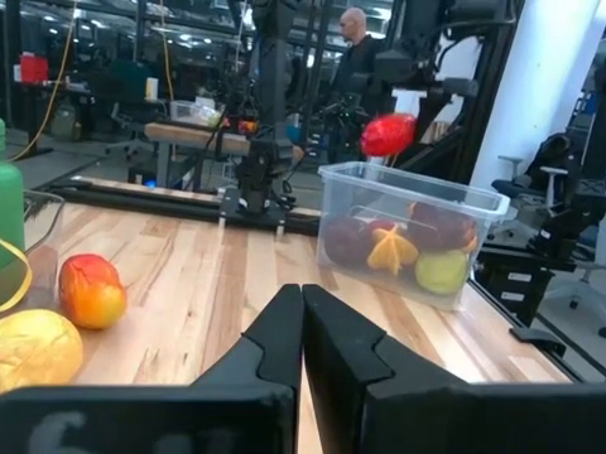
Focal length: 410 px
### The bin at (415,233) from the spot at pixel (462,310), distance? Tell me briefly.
My estimate is 13.2 centimetres.

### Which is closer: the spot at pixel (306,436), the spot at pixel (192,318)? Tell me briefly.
The spot at pixel (306,436) is closer.

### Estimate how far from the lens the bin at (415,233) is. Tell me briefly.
Somewhere near 56.6 centimetres.

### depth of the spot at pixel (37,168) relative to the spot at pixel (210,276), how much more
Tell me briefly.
290.4 centimetres behind.

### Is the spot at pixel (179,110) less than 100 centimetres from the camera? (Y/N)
N.

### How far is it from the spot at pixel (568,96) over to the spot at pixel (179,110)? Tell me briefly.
Straight line: 333.6 centimetres.

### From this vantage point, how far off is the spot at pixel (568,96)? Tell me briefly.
It's about 369.7 centimetres away.

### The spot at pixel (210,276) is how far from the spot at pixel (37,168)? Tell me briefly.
The distance is about 372.0 centimetres.

